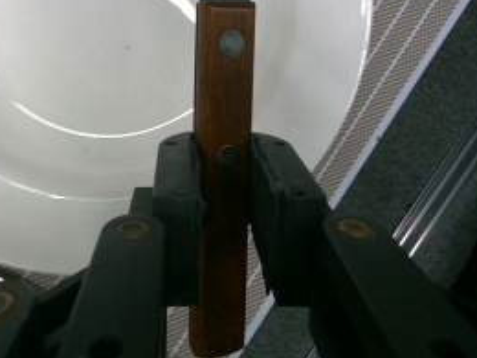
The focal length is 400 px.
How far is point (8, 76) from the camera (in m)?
0.167
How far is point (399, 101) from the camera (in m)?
0.208
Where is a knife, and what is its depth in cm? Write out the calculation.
Location: (222, 107)
Endpoints: (194, 139), (249, 141)
Span in the image = sqrt((249 - 194)^2 + (141 - 139)^2) = 55 px
Real span: about 1.2 cm
Distance = focal length * real span / span in the image = 400 * 1.2 / 55 = 8.7 cm
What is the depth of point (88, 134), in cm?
16.8
